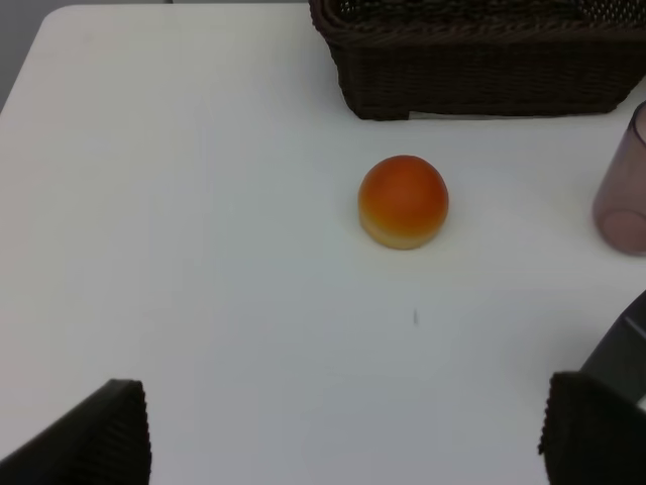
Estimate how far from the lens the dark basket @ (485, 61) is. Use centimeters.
46.3
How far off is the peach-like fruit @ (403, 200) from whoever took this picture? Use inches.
16.7
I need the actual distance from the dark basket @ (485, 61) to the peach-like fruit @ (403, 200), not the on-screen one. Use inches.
5.2
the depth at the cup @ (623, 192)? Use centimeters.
41.1
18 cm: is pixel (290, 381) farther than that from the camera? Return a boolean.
true
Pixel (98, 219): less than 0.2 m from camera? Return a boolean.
false
